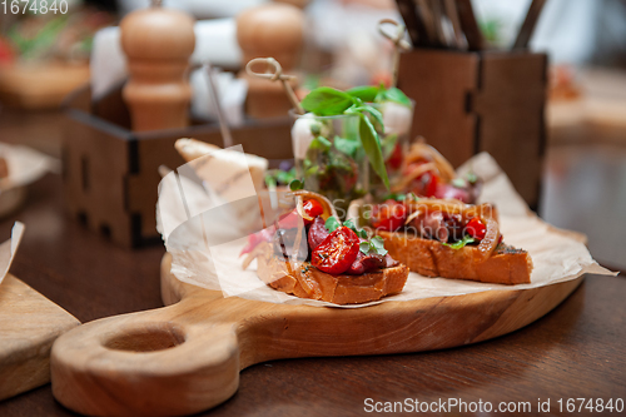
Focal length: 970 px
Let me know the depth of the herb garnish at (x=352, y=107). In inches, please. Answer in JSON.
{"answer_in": 23.6}

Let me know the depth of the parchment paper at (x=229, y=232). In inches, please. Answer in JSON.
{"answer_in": 25.2}

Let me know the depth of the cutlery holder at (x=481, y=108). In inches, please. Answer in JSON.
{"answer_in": 28.3}

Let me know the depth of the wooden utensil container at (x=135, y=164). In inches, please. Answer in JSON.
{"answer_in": 26.6}

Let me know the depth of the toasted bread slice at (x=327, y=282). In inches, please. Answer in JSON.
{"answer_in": 21.4}

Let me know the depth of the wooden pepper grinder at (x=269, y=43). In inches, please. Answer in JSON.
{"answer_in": 29.5}

